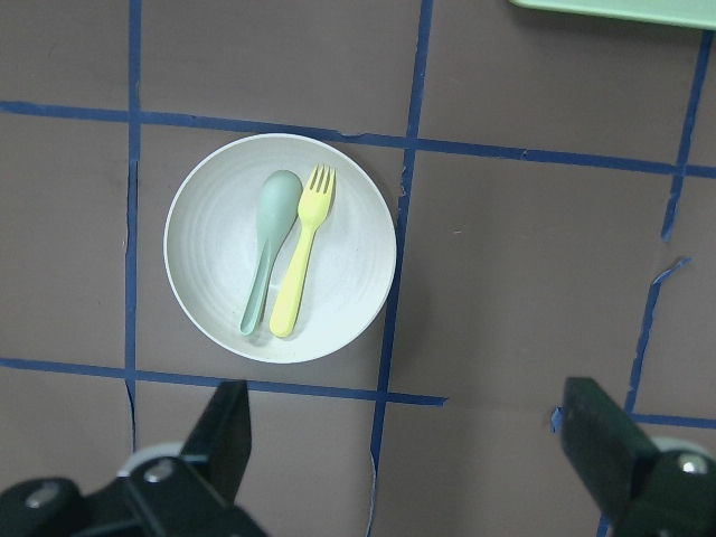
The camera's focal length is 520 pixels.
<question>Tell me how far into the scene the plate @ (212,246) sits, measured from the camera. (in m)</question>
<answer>0.460 m</answer>
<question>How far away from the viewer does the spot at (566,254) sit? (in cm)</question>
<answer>46.8 cm</answer>
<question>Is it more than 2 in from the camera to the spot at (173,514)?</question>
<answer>yes</answer>
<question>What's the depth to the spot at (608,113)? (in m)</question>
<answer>0.445 m</answer>
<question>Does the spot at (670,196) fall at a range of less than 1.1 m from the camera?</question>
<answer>yes</answer>
